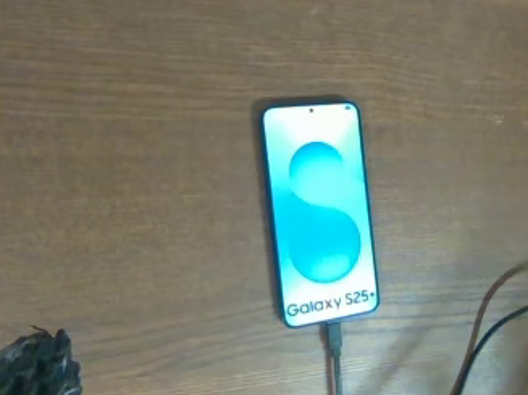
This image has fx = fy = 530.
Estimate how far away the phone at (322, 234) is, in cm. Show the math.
Actual span ≈ 15.7 cm
Endpoints: (308, 104), (331, 319)
Apparent span = √((331 - 308)² + (319 - 104)²) = 216 px
Depth = focal length · actual span / apparent span = 530 · 15.7 / 216 = 38.5 cm
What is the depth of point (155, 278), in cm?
34.9
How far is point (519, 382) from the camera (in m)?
0.450
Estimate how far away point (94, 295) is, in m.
0.335
